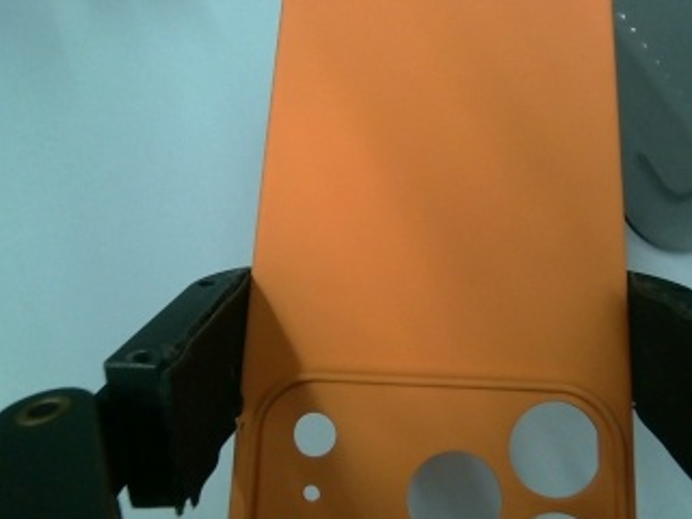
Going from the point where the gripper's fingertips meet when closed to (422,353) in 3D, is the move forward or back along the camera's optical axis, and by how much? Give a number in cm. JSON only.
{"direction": "back", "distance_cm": 3.3}

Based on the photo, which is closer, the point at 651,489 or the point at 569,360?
the point at 569,360

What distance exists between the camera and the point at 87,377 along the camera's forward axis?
0.170m

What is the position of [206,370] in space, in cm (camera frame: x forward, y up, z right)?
(6.9, -1.6, -2.0)

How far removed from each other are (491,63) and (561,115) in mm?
17

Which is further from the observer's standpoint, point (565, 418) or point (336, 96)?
point (565, 418)

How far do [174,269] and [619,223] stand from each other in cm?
14.8

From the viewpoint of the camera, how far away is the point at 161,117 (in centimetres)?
19.6

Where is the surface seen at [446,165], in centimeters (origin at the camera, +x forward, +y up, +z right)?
(8.4, 1.7, 1.8)

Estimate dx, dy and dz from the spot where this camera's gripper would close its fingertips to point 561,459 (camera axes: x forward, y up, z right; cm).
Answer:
(3.4, -5.8, 5.1)

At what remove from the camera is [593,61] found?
85mm

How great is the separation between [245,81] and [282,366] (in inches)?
5.90

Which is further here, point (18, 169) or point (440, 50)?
point (18, 169)

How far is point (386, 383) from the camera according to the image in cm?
7.8

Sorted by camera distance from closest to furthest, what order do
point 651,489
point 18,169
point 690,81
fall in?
1. point 651,489
2. point 690,81
3. point 18,169

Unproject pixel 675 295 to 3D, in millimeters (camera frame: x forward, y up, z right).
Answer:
(71, -6, 53)

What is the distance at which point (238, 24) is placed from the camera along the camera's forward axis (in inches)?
8.03

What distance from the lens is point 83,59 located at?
0.208 meters

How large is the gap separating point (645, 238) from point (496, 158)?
0.111 meters

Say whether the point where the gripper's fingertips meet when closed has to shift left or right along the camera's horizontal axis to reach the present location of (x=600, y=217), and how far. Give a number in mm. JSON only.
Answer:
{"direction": "right", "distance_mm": 27}

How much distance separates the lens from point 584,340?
76mm

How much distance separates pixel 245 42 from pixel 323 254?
0.502 feet

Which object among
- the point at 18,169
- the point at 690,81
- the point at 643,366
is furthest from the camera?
the point at 18,169

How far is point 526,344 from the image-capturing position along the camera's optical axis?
77mm

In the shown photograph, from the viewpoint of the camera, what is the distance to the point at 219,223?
0.592 ft

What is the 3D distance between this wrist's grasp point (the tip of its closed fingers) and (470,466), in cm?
7.4
